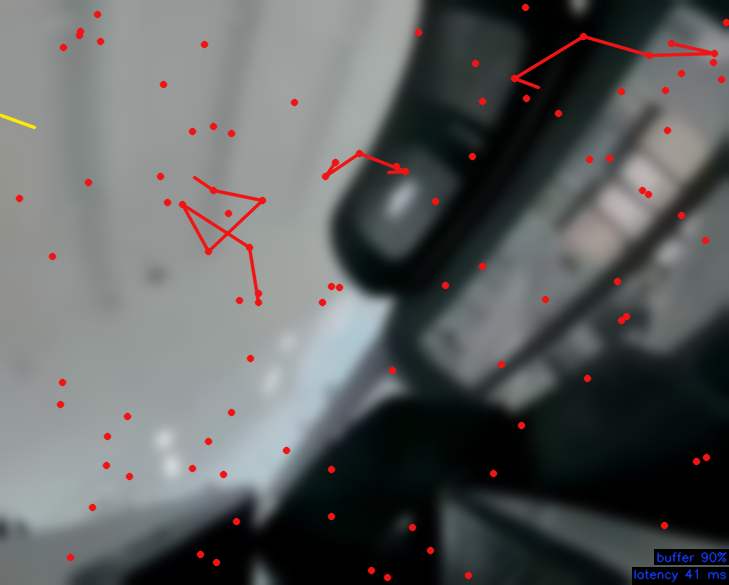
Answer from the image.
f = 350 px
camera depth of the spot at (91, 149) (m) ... 2.2
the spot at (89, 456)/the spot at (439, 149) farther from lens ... spot at (89, 456)
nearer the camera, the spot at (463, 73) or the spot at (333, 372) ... spot at (463, 73)
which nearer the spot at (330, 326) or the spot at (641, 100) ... spot at (641, 100)
